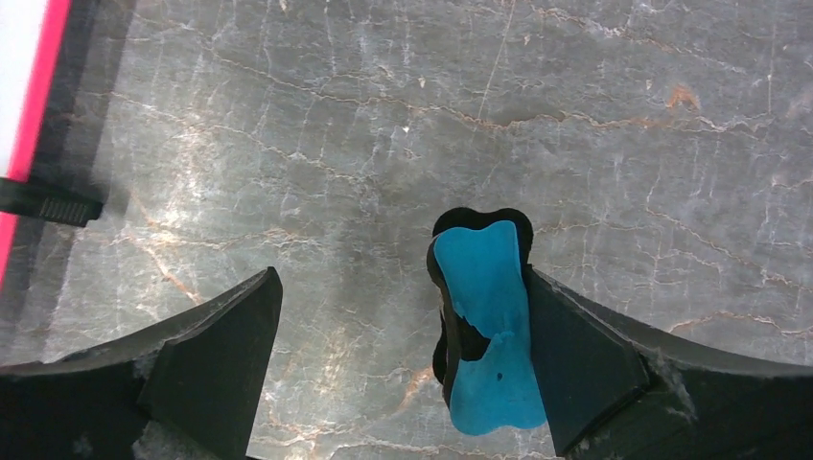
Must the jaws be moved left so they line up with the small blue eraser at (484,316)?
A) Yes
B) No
B
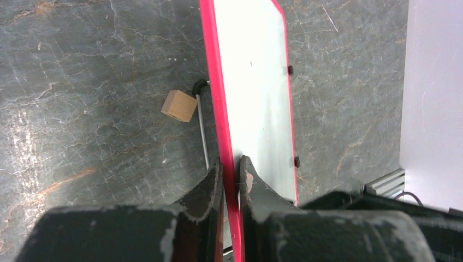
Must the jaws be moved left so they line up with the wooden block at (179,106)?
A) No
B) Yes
B
